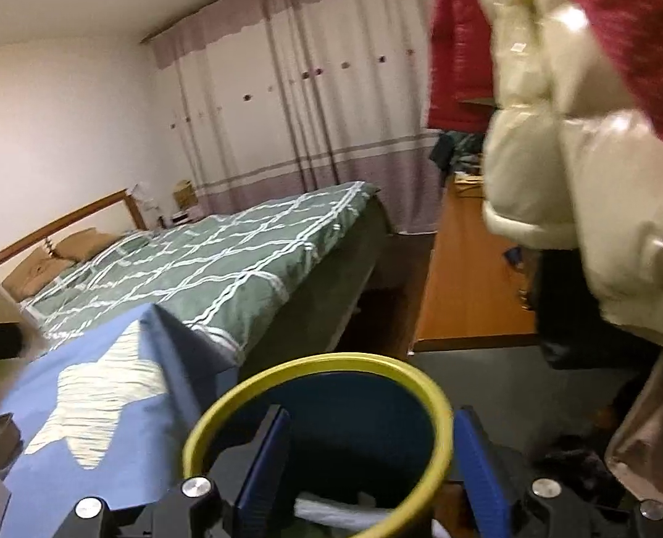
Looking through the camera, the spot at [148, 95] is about 3.20 metres away.
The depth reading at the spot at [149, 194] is 3.24 metres.
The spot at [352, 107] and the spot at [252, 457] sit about 3.04 metres from each other.
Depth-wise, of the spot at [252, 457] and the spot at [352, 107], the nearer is the spot at [252, 457].
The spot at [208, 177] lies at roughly 3.39 metres from the camera.
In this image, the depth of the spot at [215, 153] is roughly 3.30 metres.
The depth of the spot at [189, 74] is 3.09 metres.
